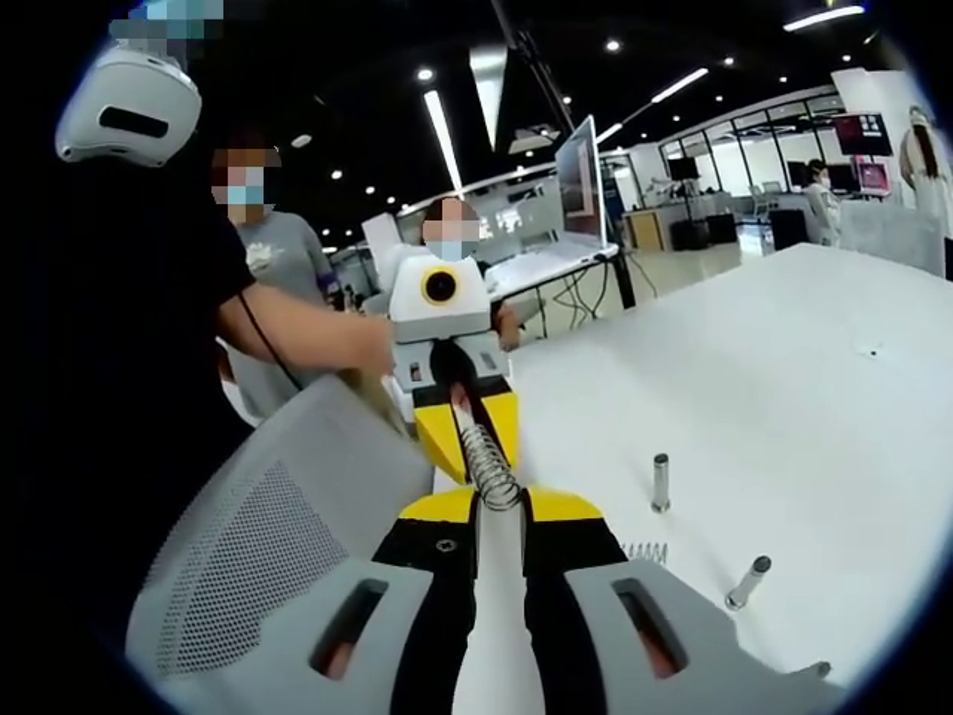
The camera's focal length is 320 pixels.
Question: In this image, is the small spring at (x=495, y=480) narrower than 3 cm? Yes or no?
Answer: yes

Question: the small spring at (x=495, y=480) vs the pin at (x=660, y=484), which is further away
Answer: the pin

